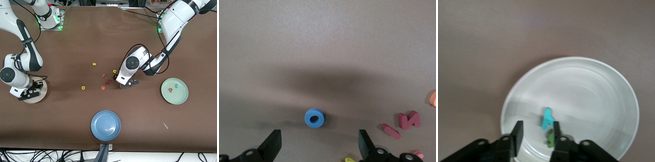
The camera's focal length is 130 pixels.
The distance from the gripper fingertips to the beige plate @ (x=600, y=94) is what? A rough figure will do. 10 centimeters.
